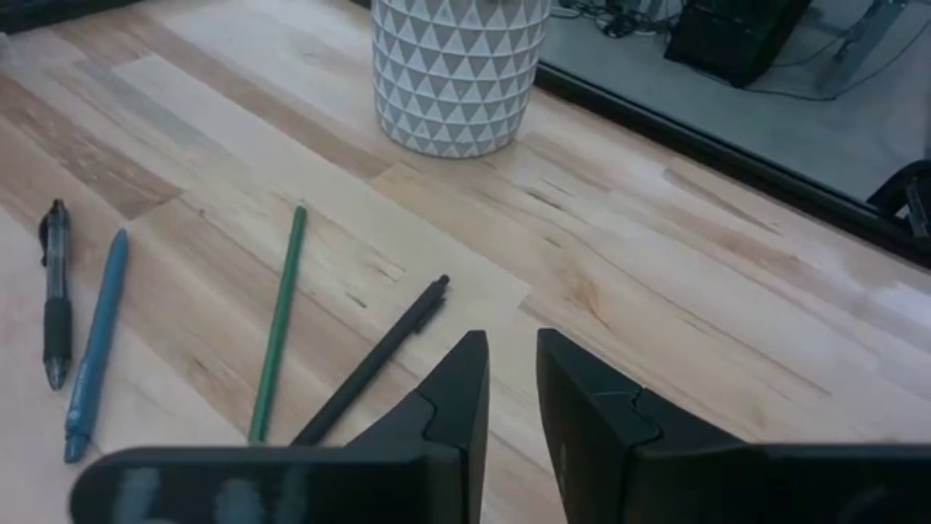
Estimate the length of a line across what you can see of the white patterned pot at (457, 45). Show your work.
True size ≈ 12.3 cm
Edges: (374, 79), (533, 79)
Apparent size = 533 − 374 = 159 px
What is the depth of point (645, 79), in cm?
242.4
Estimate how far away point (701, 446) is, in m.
0.057
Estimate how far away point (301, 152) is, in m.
0.377
